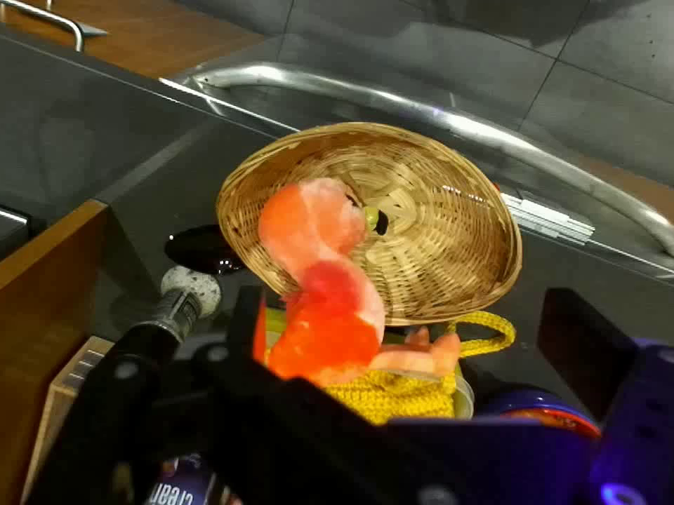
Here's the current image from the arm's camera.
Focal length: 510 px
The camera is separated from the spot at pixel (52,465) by 8.0 cm.
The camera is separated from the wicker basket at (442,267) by 44.8 cm.
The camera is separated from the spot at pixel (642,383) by 10.2 cm.
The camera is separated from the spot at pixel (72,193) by 46.0 cm.
